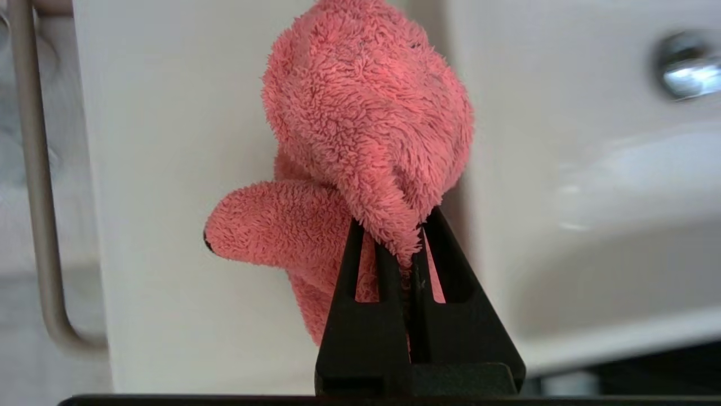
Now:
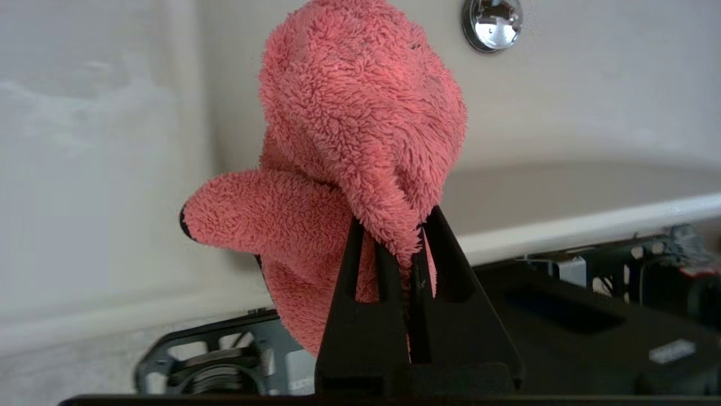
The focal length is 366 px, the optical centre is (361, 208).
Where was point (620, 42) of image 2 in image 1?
out of view
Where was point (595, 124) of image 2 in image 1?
out of view
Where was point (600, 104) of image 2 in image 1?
out of view
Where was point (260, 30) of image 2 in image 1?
[467, 89]
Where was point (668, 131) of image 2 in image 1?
out of view
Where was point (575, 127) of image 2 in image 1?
out of view
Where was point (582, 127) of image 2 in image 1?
out of view
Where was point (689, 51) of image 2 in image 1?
out of view
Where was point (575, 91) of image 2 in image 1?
out of view
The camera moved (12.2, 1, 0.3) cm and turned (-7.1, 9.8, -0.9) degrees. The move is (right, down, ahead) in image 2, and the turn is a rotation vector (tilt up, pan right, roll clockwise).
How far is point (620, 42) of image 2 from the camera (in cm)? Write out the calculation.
Same point in image 1: out of view, so can't triangulate
Depth ≈ 44.6 cm
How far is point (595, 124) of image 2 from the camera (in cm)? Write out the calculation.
Same point in image 1: out of view, so can't triangulate
Depth ≈ 44.6 cm
